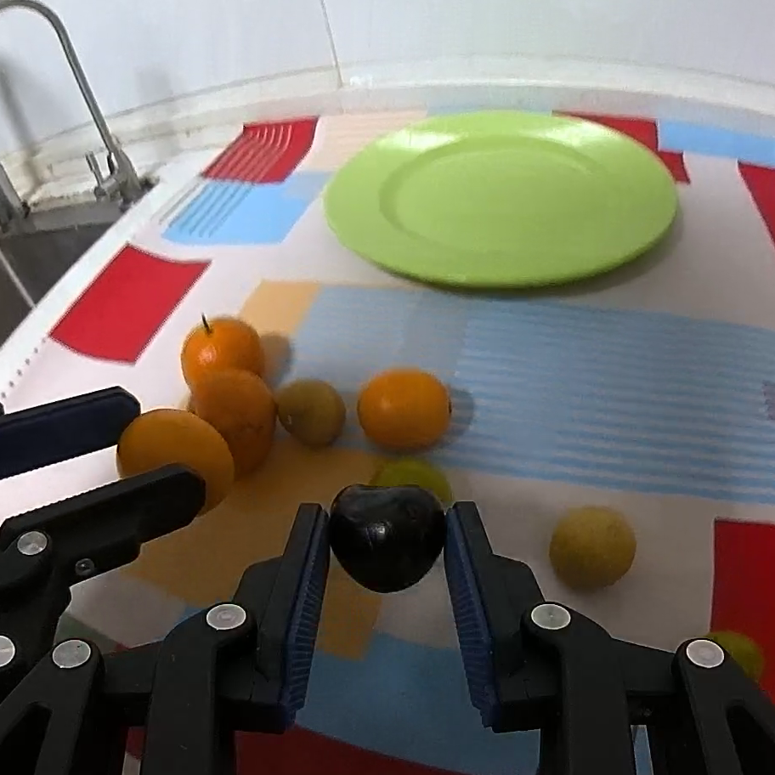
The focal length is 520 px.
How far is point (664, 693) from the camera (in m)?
0.058
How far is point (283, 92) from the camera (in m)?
0.440
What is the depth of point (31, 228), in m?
0.537
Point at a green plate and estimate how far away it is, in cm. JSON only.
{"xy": [484, 197], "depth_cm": 31.6}
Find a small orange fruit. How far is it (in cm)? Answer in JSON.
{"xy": [234, 400], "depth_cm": 19.3}
